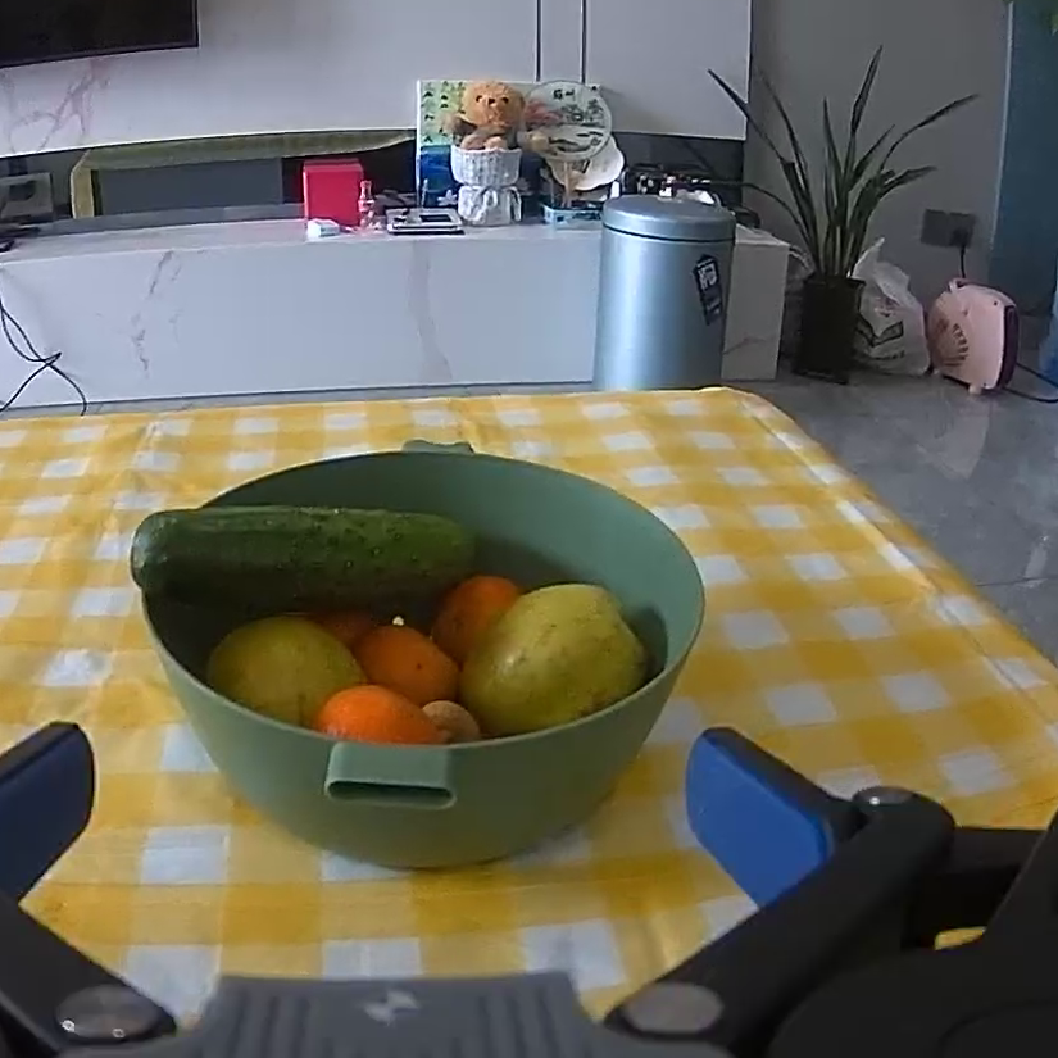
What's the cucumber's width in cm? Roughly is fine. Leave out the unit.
4
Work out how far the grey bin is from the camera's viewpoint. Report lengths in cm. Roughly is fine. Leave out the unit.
159
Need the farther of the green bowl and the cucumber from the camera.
cucumber
